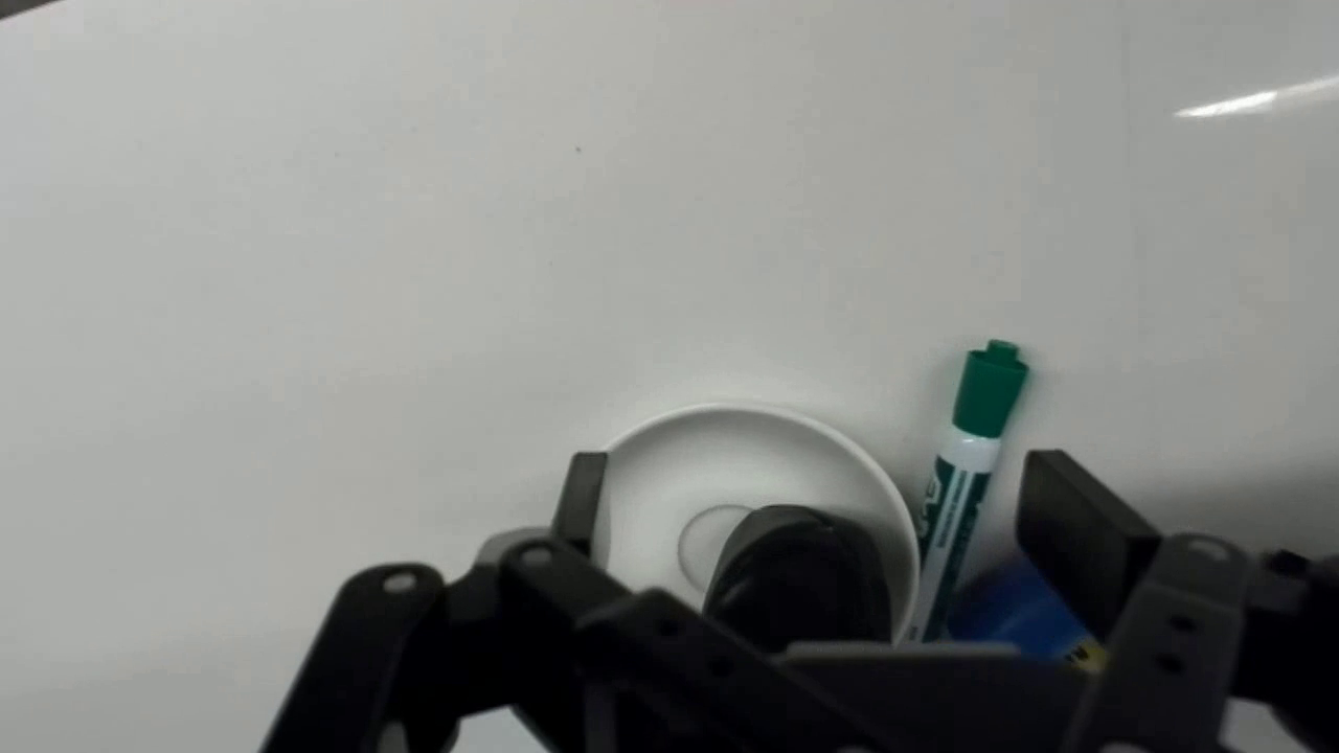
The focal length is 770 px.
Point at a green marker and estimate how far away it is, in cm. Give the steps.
Position in the image: (954, 502)
Opposite edges: (930, 480), (983, 498)
Apparent size = sqrt((983 - 930)**2 + (498 - 480)**2) = 56 px
True size ~ 1.7 cm
Distance = focal length * true size / apparent size = 770 * 1.7 / 56 = 23.4 cm
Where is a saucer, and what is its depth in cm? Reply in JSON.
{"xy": [649, 493], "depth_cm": 25.6}
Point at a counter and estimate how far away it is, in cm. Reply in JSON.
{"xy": [314, 261], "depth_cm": 25.3}
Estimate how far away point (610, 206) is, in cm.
23.6
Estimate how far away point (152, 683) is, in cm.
32.4
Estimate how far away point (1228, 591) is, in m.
0.104
